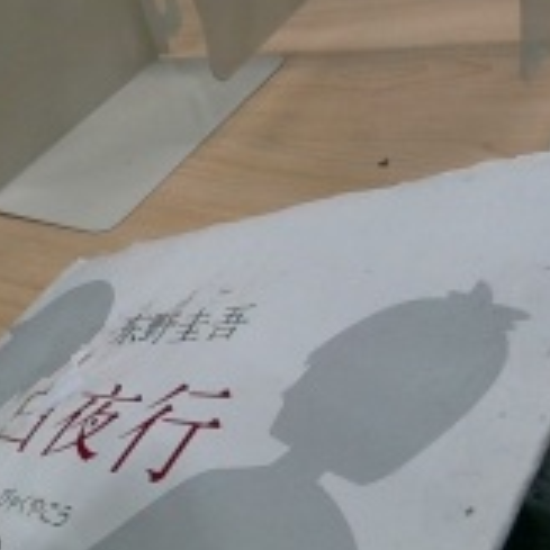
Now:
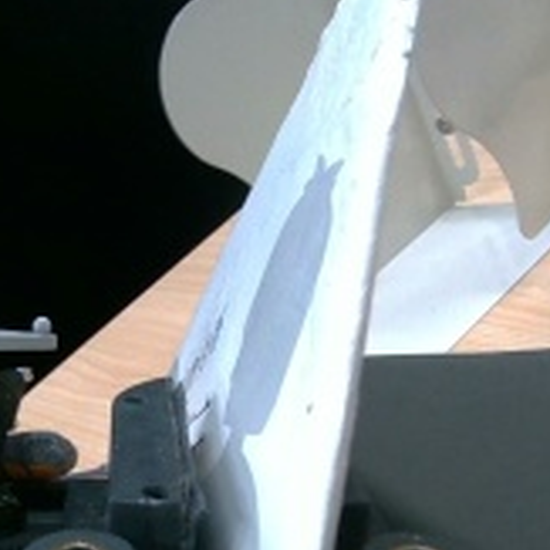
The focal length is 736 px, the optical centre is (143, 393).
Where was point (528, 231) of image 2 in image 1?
[218, 72]
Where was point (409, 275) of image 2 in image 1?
[107, 129]
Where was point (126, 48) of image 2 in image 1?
out of view
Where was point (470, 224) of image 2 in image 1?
[173, 78]
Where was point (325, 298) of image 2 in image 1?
moved
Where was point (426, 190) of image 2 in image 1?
[130, 40]
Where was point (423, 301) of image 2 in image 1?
[120, 154]
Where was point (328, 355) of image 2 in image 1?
moved
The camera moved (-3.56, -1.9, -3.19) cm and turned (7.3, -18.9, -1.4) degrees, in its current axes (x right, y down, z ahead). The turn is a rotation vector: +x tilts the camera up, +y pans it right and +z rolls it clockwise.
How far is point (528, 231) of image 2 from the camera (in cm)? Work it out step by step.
Same point in image 1: (218, 72)
Lens distortion: small
Without the rotation = (218, 72) rotated by (-7.3, 18.9, 1.4) degrees = (479, 160)
Parallax in y = 160 - 231 = -71 px
Pixels from centre = 160 - 393 = -233 px
Depth = (focal length * move down - pixels from centre * move ahead) / parallax = (736 * (-1.9) - (-233) * (-3.19)) / (-71) = (-1398.4 - 743.27) / (-71) = -2141.67 / (-71) = 30.2 cm
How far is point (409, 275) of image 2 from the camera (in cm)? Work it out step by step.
Same point in image 1: (107, 129)
Lens distortion: small
Without the rotation = (107, 129) rotated by (-7.3, 18.9, 1.4) degrees = (358, 225)
Parallax in x = 358 - 409 = -51 px
Pixels from centre = 358 - 143 = 215 px
Depth = (focal length * move right - pixels from centre * move ahead) / parallax = (736 * (-3.56) - 215 * (-3.19)) / (-51) = (-2620.16 - (-685.85)) / (-51) = -1934.31 / (-51) = 37.9 cm
